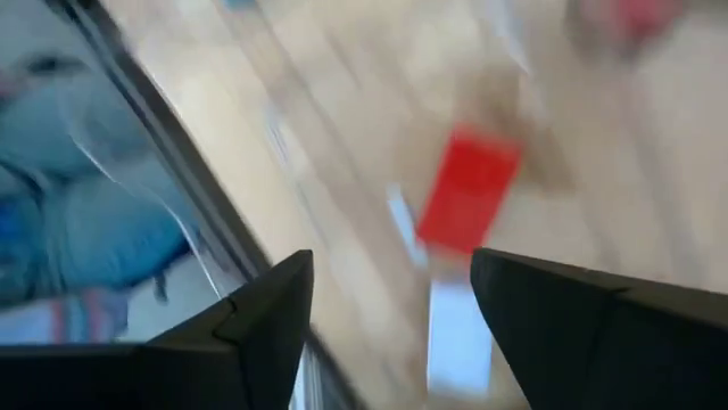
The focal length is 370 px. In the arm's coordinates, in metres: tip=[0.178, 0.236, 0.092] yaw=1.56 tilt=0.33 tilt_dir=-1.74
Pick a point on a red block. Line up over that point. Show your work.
Red block: pixel (469, 189)
Spot straight below the gripper: (438, 193)
Error right in the image ≈ 0.015 m
Error up in the image ≈ 0.003 m
Image right, in the arm's axes = (cos(yaw), sin(yaw)) = (cos(1.56), sin(1.56)) = (0.011, 1.000)
Image up, in the arm's axes = (-sin(yaw), cos(yaw)) = (-1.000, 0.011)
Move = error right × image right + error up × image up = 0.015 × (0.011, 1.000) + 0.003 × (-1.000, 0.011) = (-0.003, 0.015) m
New position = tip + move = (0.178, 0.236) + (-0.003, 0.015) = (0.175, 0.251) m
Length of the move = √((-0.003)² + 0.015²) = 0.015 m
Lined up already (within 0.02 m)? 0.015 < 0.02, so yes
